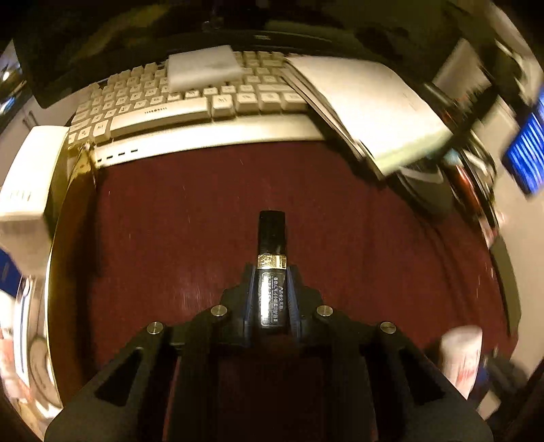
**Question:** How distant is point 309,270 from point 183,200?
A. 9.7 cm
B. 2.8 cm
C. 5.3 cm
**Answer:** A. 9.7 cm

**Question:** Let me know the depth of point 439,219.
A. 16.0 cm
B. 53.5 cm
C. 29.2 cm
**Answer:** A. 16.0 cm

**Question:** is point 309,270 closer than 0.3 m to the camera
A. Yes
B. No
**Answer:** A. Yes

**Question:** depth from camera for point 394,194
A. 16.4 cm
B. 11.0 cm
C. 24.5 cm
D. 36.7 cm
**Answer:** A. 16.4 cm

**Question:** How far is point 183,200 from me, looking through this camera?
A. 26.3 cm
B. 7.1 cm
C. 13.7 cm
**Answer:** C. 13.7 cm

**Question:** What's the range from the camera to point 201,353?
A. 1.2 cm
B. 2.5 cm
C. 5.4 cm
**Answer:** C. 5.4 cm

